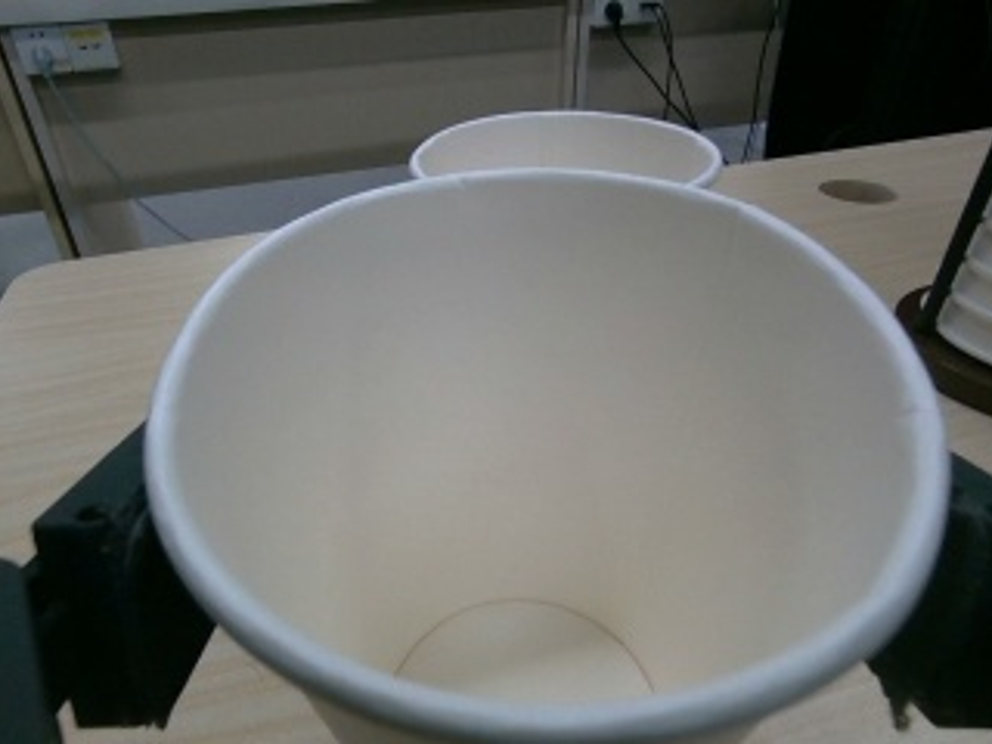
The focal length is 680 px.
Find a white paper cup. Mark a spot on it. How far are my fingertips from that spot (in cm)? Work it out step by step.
Where the fingertips would meet: pixel (509, 417), depth ≈ 11.4 cm
White paper cup: pixel (575, 141), depth ≈ 22.4 cm
Ahead = object depth − fingertip depth = 22.4 − 11.4 = 11.0 cm
Right of the fingertips ≈ 3.1 cm
Down from the fingertips ≈ -8.5 cm
Straight-line distance = √(ahead² + right² + down²) = √(11.0² + 3.1² + (-8.5)²) = 14.2 cm
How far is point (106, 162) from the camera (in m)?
1.443
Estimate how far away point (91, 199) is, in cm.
147.8
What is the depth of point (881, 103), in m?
1.209
